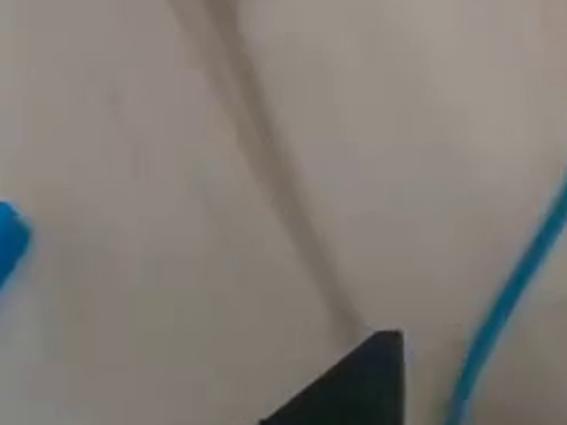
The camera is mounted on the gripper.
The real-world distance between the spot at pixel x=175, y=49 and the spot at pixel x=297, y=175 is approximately 3.5 cm.
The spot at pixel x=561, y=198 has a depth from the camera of 13.5 cm.
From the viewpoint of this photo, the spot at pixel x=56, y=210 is 13.6 cm away.
